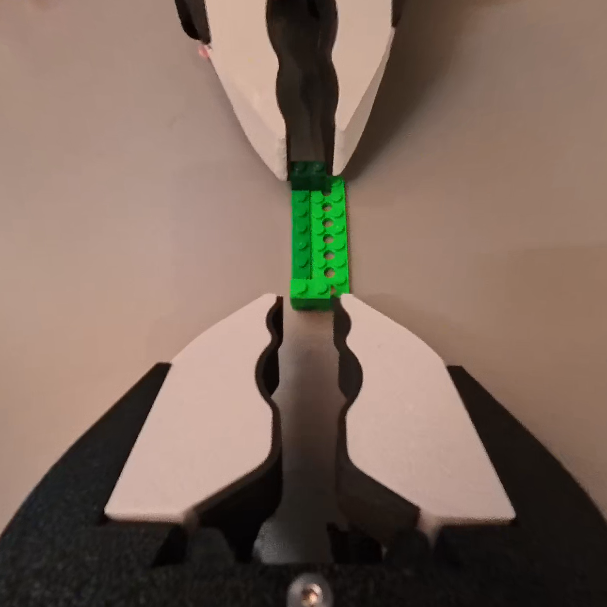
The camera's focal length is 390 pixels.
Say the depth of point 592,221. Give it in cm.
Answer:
It's 16.8 centimetres away.
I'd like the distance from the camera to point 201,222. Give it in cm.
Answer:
Around 18.7 centimetres.
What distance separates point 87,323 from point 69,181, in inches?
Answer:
About 3.1 inches, straight-line.
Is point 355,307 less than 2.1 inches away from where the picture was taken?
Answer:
nope
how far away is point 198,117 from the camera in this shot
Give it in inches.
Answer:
It's 8.3 inches away.
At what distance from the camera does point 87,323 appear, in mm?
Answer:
174 millimetres.
